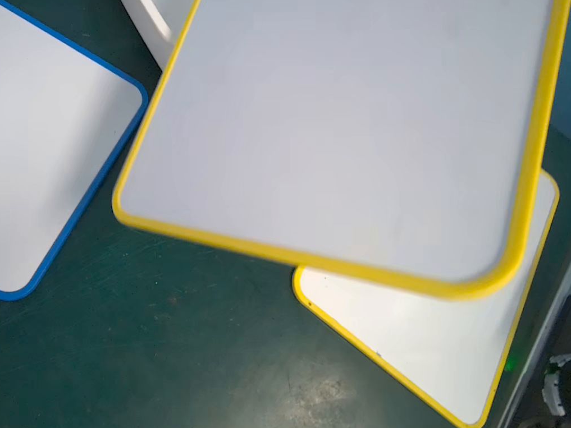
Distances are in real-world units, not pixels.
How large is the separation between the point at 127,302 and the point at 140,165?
131 millimetres

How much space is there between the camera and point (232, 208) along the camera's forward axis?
0.570ft

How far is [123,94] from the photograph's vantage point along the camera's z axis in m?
0.317

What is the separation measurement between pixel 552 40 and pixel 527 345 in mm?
327

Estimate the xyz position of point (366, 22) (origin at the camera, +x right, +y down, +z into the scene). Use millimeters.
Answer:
(38, -89, 202)

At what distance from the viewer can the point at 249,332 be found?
30.5 cm

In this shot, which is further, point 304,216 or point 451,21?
point 451,21

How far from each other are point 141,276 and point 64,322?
0.063 meters

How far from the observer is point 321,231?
16.5cm

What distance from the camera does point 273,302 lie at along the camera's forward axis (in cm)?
32.1

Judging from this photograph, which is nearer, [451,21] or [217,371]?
[451,21]

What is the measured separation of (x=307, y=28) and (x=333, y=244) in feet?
0.372

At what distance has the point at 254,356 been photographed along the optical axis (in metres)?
0.302

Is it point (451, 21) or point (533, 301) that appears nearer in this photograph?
point (451, 21)

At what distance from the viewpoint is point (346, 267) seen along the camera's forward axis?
6.32 inches

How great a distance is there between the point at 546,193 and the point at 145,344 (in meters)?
0.460

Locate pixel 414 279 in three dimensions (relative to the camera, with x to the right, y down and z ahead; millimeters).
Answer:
(48, 24, 155)

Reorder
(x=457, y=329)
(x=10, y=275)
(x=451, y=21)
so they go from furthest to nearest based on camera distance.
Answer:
1. (x=457, y=329)
2. (x=10, y=275)
3. (x=451, y=21)

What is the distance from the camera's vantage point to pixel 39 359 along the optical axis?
239 mm

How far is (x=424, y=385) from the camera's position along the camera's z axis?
1.161 ft

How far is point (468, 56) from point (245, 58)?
0.106m

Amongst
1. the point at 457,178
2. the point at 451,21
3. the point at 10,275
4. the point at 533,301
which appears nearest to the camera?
the point at 457,178

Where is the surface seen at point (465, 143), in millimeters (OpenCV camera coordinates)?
(71, -26, 170)
